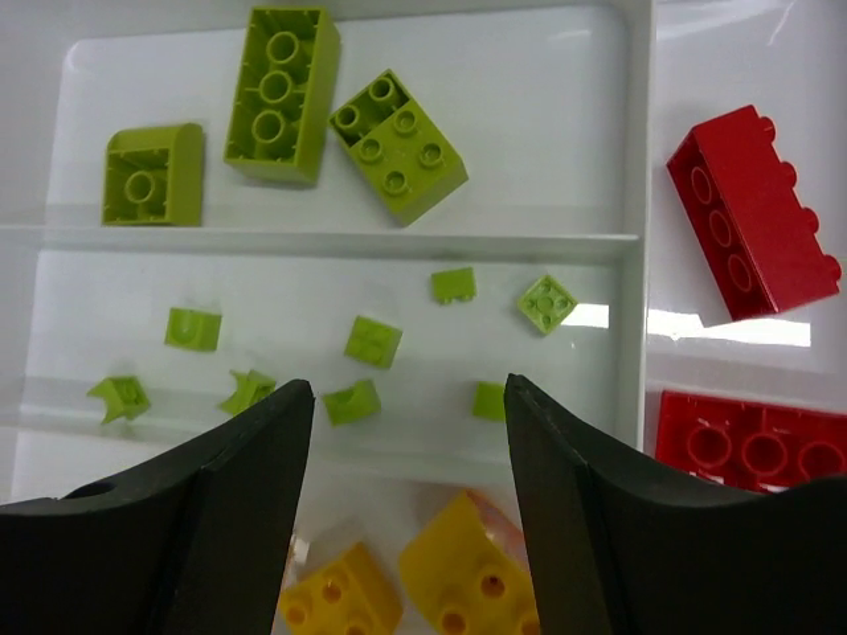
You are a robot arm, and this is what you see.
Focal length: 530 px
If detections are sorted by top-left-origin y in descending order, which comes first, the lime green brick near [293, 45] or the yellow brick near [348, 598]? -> The yellow brick
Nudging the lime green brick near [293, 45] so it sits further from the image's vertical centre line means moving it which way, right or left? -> Left
